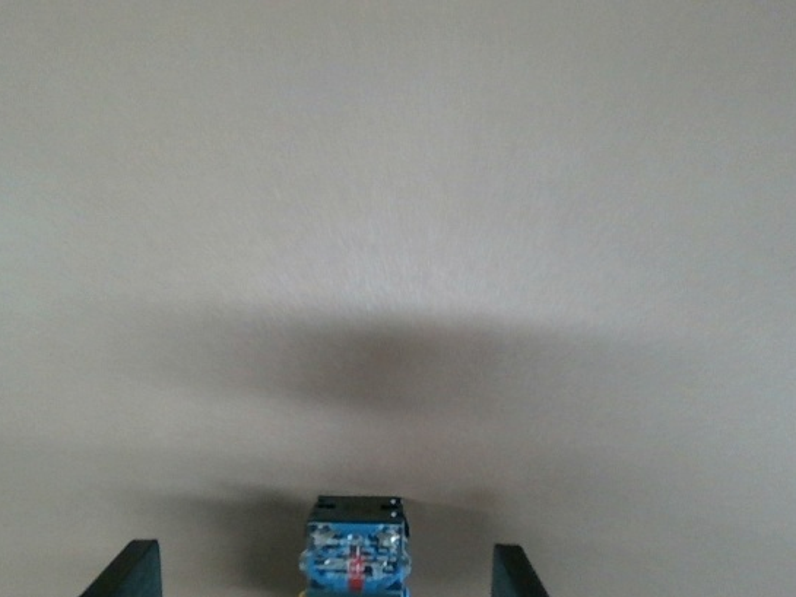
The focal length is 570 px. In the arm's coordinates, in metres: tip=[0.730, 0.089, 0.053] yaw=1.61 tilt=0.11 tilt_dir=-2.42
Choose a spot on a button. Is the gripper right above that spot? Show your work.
Button: pixel (354, 562)
Going straight down, the gripper lands at: (338, 536)
Error right in the image ≈ 0.005 m
Error up in the image ≈ -0.007 m
Image right, in the arm's axes = (cos(yaw), sin(yaw)) = (cos(1.61), sin(1.61)) = (-0.039, 0.999)
Image up, in the arm's axes = (-sin(yaw), cos(yaw)) = (-0.999, -0.039)
Move = error right · image right + error up · image up = 0.005 · (-0.039, 0.999) + (-0.007) · (-0.999, -0.039) = (0.007, 0.005) m
Target = tip + move = (0.730, 0.089) + (0.007, 0.005) = (0.737, 0.094) m
Distance to move = √(0.007² + 0.005²) = 0.009 m
Lined up (within 0.02 m)? 0.009 < 0.02, so yes
